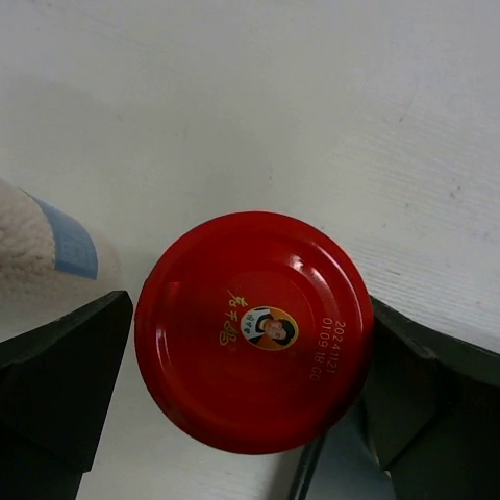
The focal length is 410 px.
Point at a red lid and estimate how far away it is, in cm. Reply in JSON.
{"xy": [253, 318], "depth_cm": 11.0}
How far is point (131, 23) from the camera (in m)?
0.260
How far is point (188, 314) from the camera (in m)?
0.110
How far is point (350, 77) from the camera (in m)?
0.265
